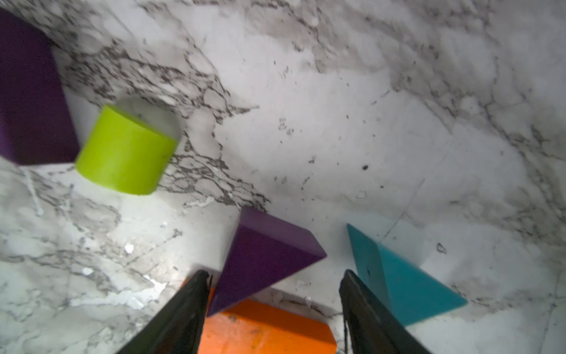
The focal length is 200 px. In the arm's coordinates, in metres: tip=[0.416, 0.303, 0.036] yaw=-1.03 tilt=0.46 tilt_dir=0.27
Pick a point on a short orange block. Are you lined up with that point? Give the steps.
Short orange block: pixel (269, 328)
Going straight down, the gripper lands at: (274, 267)
Gap right in the picture ≈ -0.004 m
Gap up in the picture ≈ -0.026 m
Picture right, in the arm's axes = (cos(yaw), sin(yaw)) = (cos(-1.03), sin(-1.03)) = (0.515, -0.857)
Picture up, in the arm's axes = (-sin(yaw), cos(yaw)) = (0.857, 0.515)
Move = gap right · picture right + gap up · picture up = -0.004 · (0.515, -0.857) + (-0.026) · (0.857, 0.515) = (-0.024, -0.010) m
New position = tip + move = (0.416, 0.303) + (-0.024, -0.010) = (0.392, 0.293) m
Length of the move = √((-0.024)² + (-0.010)²) = 0.026 m
Lined up (within 0.02 m)? 0.026 ≥ 0.02, so no
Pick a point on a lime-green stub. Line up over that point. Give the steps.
Lime-green stub: pixel (126, 150)
Going straight down, the gripper lands at: (274, 267)
Gap right in the picture ≈ -0.068 m
Gap up in the picture ≈ 0.060 m
Picture right, in the arm's axes = (cos(yaw), sin(yaw)) = (cos(-1.03), sin(-1.03)) = (0.515, -0.857)
Picture up, in the arm's axes = (-sin(yaw), cos(yaw)) = (0.857, 0.515)
Move = gap right · picture right + gap up · picture up = -0.068 · (0.515, -0.857) + 0.060 · (0.857, 0.515) = (0.016, 0.089) m
New position = tip + move = (0.416, 0.303) + (0.016, 0.089) = (0.432, 0.392) m
Length of the move = √(0.016² + 0.089²) = 0.090 m
Lined up to begin with (within 0.02 m)? 0.090 ≥ 0.02, so no
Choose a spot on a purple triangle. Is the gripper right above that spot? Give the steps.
Purple triangle: pixel (263, 254)
Going straight down, the gripper lands at: (274, 267)
Gap right in the picture ≈ -0.009 m
Gap up in the picture ≈ 0.017 m
Picture right, in the arm's axes = (cos(yaw), sin(yaw)) = (cos(-1.03), sin(-1.03)) = (0.515, -0.857)
Picture up, in the arm's axes = (-sin(yaw), cos(yaw)) = (0.857, 0.515)
Move = gap right · picture right + gap up · picture up = -0.009 · (0.515, -0.857) + 0.017 · (0.857, 0.515) = (0.010, 0.016) m
New position = tip + move = (0.416, 0.303) + (0.010, 0.016) = (0.426, 0.319) m
Length of the move = √(0.010² + 0.016²) = 0.019 m
Lined up (within 0.02 m)? 0.019 < 0.02, so yes
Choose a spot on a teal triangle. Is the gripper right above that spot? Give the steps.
Teal triangle: pixel (398, 281)
Going straight down, the gripper lands at: (274, 267)
Gap right in the picture ≈ 0.053 m
Gap up in the picture ≈ 0.004 m
Picture right, in the arm's axes = (cos(yaw), sin(yaw)) = (cos(-1.03), sin(-1.03)) = (0.515, -0.857)
Picture up, in the arm's axes = (-sin(yaw), cos(yaw)) = (0.857, 0.515)
Move = gap right · picture right + gap up · picture up = 0.053 · (0.515, -0.857) + 0.004 · (0.857, 0.515) = (0.031, -0.043) m
New position = tip + move = (0.416, 0.303) + (0.031, -0.043) = (0.447, 0.260) m
Length of the move = √(0.031² + (-0.043)²) = 0.053 m
Lined up (within 0.02 m)? 0.053 ≥ 0.02, so no
